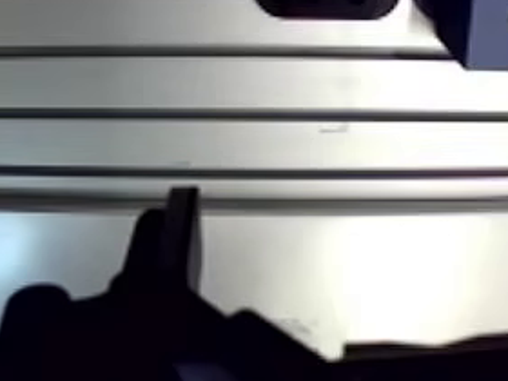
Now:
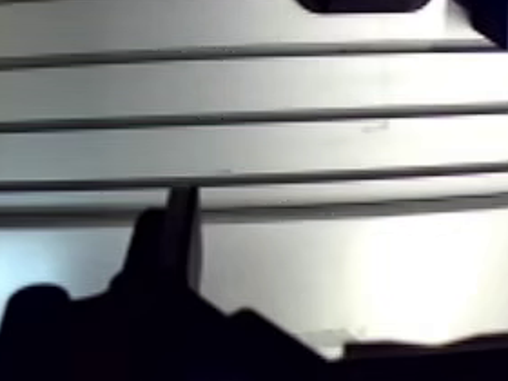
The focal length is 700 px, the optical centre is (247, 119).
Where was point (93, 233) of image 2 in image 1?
[58, 217]
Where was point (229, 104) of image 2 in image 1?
[191, 100]
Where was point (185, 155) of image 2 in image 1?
[149, 147]
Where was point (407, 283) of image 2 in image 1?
[361, 279]
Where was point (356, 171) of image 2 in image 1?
[315, 169]
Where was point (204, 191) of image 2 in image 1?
[165, 182]
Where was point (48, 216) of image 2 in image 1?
[15, 199]
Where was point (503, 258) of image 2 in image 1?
[458, 260]
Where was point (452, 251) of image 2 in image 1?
[408, 251]
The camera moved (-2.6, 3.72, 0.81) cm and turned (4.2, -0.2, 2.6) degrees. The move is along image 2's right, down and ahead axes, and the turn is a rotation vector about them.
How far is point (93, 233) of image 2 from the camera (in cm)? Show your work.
Match in image 1: (58, 217)
Lens distortion: too large to triangulate
Depth by eye ~ 52.5 cm
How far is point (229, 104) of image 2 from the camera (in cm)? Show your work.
Match in image 1: (191, 100)
Lens distortion: small
Corrected for the turn = (191, 100) rotated by (-4.2, 0.2, -2.6) degrees = (194, 154)
Parallax in y = 154 - 104 = 50 px
Pixels from centre = 154 - 119 = 35 px
Depth = (focal length * move down - pixels from centre * move ahead) / parallax = (700 * 3.72 - 35 * 0.81) / 50 = (2604 - 28.35) / 50 = 2575.65 / 50 = 51.5 cm
